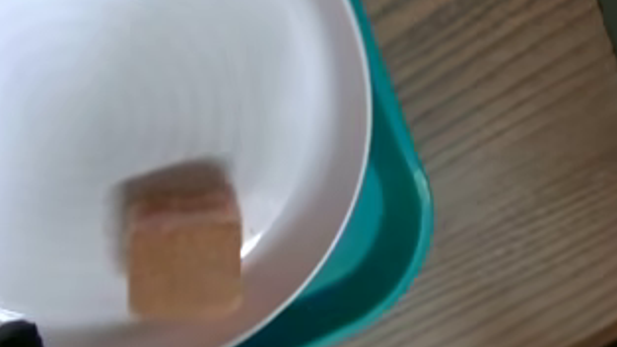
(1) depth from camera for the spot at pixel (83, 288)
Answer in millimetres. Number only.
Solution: 237
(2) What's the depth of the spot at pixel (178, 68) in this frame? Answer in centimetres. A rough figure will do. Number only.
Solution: 21
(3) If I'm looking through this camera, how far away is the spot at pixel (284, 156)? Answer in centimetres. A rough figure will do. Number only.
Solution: 23
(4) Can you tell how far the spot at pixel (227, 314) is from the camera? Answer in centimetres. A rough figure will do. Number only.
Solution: 23
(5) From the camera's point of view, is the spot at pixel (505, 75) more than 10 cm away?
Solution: Yep.
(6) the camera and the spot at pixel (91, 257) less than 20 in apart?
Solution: Yep.
